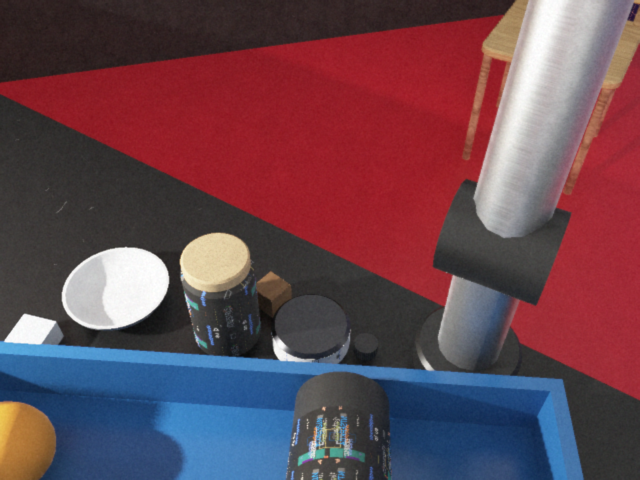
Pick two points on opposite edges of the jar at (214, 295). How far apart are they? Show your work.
Actual span: about 6.9 cm
Edge pixels: (186, 299), (256, 291)
Apparent span = sqrt((256 - 186)^2 + (299 - 291)^2) = 70 px
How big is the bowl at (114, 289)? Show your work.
Actual span: about 11.6 cm
Edge pixels: (63, 302), (167, 276)
Apparent span = sqrt((167 - 63)^2 + (302 - 276)^2) = 107 px
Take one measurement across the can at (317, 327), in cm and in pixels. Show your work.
Actual span: about 8.3 cm
Edge pixels: (271, 325), (349, 330)
Apparent span = sqrt((349 - 271)^2 + (330 - 325)^2) = 78 px
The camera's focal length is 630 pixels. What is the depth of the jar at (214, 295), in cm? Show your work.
Depth = focal length * actual span / apparent span = 630 * 6.9 / 70 = 62.1 cm
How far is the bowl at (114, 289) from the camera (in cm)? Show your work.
Depth = focal length * actual span / apparent span = 630 * 11.6 / 107 = 68.3 cm
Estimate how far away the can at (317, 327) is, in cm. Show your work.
Depth = focal length * actual span / apparent span = 630 * 8.3 / 78 = 67.0 cm
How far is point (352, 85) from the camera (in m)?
2.70
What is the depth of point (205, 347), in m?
0.68
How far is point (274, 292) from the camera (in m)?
0.71
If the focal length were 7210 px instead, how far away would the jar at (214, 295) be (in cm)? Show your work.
Depth = focal length * actual span / apparent span = 7210 * 6.9 / 70 = 710.7 cm
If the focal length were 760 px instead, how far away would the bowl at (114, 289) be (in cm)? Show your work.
Depth = focal length * actual span / apparent span = 760 * 11.6 / 107 = 82.4 cm
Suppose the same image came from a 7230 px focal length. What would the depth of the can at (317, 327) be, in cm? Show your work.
Depth = focal length * actual span / apparent span = 7230 * 8.3 / 78 = 769.3 cm
